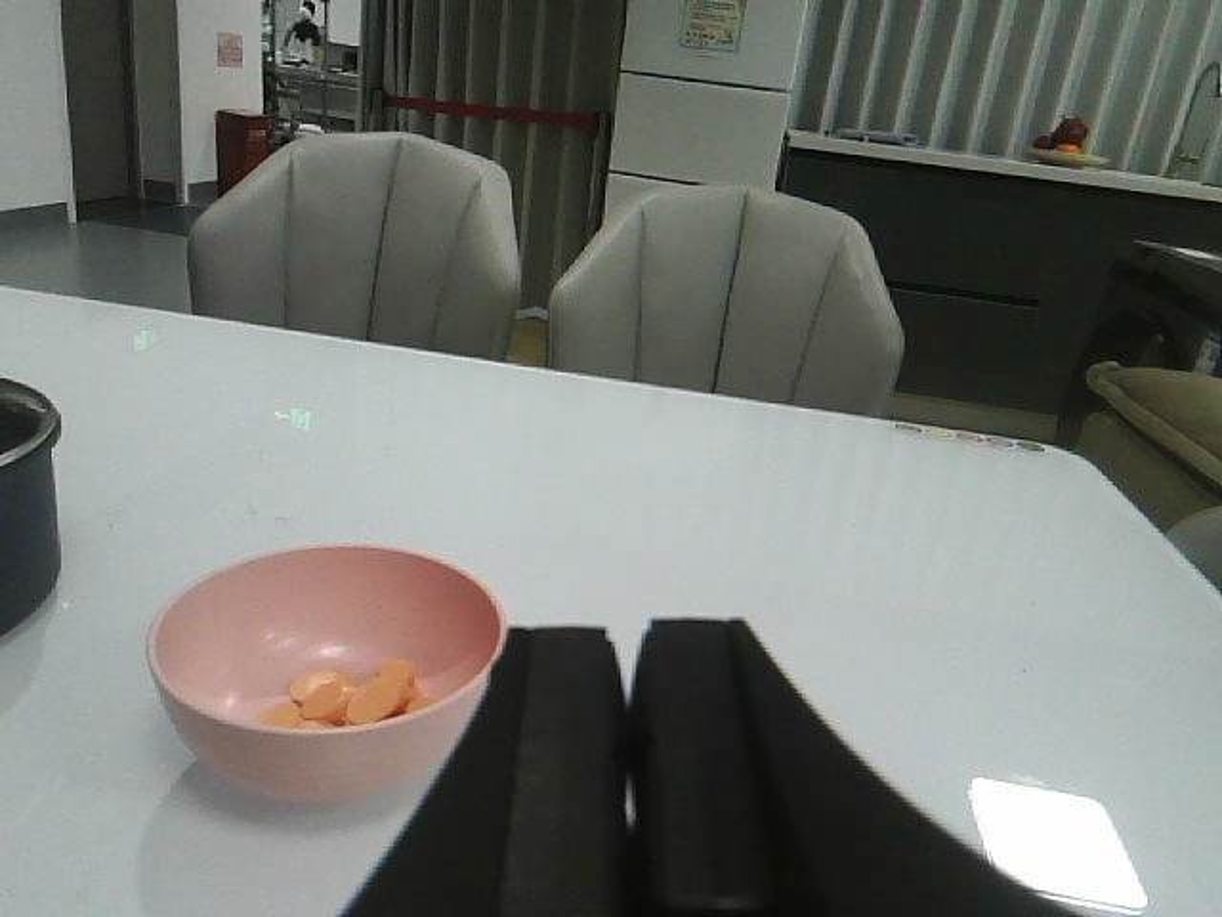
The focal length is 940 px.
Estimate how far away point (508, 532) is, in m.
0.592
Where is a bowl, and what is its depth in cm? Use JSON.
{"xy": [281, 616], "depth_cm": 41.4}
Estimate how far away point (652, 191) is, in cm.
134.3
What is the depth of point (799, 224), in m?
1.296
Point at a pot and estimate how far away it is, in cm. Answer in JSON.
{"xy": [31, 478], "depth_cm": 42.0}
